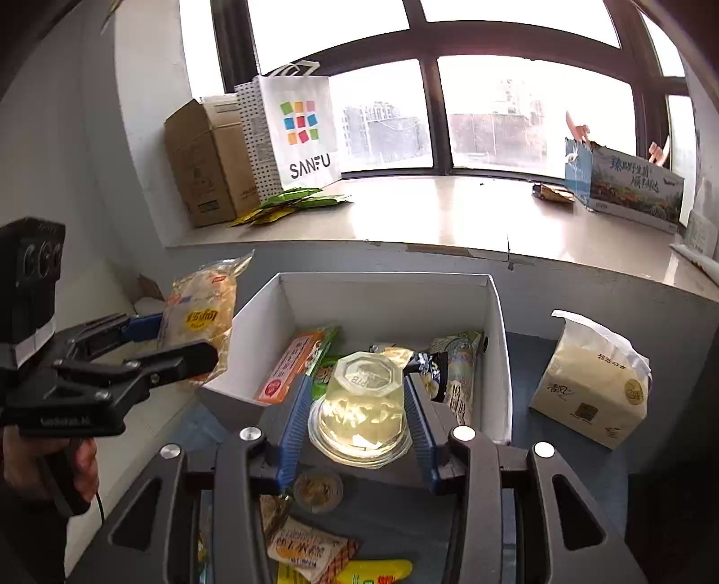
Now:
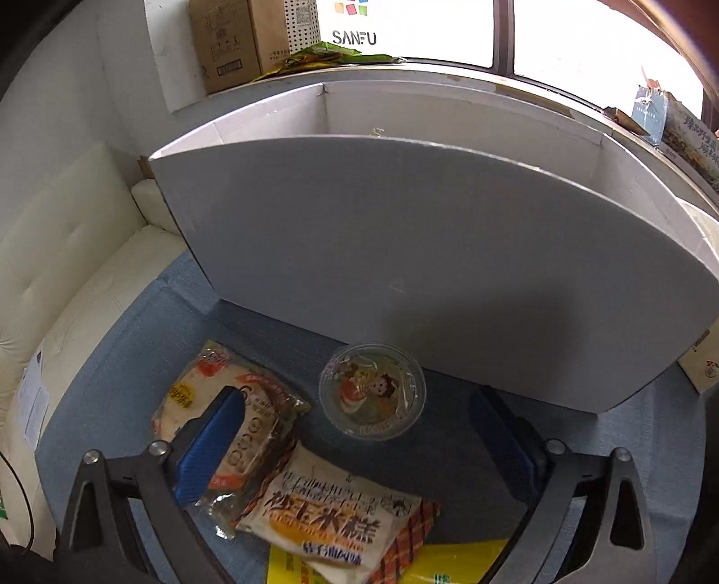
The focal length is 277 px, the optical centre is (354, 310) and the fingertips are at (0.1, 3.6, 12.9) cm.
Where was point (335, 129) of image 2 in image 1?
[295, 309]
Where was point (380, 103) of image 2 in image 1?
[321, 290]
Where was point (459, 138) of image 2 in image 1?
[380, 311]
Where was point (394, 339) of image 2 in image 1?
[329, 465]
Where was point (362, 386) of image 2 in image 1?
[312, 489]
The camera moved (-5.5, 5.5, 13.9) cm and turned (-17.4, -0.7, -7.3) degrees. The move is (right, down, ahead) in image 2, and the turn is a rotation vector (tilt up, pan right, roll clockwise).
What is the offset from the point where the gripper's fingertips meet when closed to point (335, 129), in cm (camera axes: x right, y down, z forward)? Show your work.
In image 1: (295, 309)
Lens distortion: too large to triangulate
Estimated depth ≈ 24.9 cm
Right of the camera ≈ -2.1 cm
Down from the camera ≈ -19.4 cm
From the fingertips = (right, down, depth) − fingertips = (-2.1, -19.4, 24.9) − (0.1, 3.6, 12.9) = (-2.2, -23.0, 12.0) cm
Would closing now pinch that exact spot? no
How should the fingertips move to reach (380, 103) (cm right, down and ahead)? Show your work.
In image 1: (321, 290)
Lens distortion: too large to triangulate
Estimated depth ≈ 21.0 cm
Right of the camera ≈ 2.5 cm
Down from the camera ≈ -19.9 cm
From the fingertips = (right, down, depth) − fingertips = (2.5, -19.9, 21.0) − (0.1, 3.6, 12.9) = (2.4, -23.5, 8.1) cm
Would closing now pinch that exact spot? no
